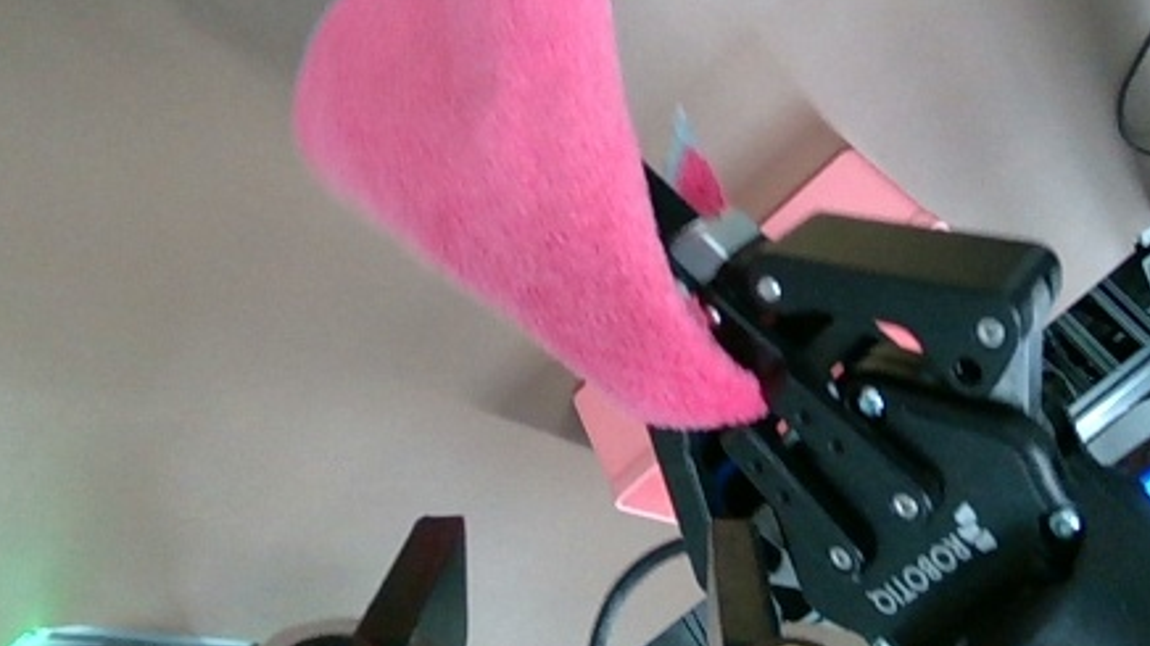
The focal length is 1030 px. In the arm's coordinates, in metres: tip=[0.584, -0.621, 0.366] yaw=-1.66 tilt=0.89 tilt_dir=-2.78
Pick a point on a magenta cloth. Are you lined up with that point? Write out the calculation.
Magenta cloth: pixel (460, 112)
Where the gripper would land, going straight down: (401, 208)
Gap right in the picture ≈ 0.015 m
Gap up in the picture ≈ 0.026 m
Picture right, in the arm's axes = (cos(yaw), sin(yaw)) = (cos(-1.66), sin(-1.66)) = (-0.089, -0.996)
Picture up, in the arm's axes = (-sin(yaw), cos(yaw)) = (0.996, -0.089)
Move = gap right × picture right + gap up × picture up = 0.015 × (-0.089, -0.996) + 0.026 × (0.996, -0.089) = (0.025, -0.017) m
Goal = tip + move = (0.584, -0.621) + (0.025, -0.017) = (0.609, -0.638) m
Length of the move = √(0.025² + (-0.017)²) = 0.030 m
Lined up (within 0.02 m)? 0.030 ≥ 0.02, so no
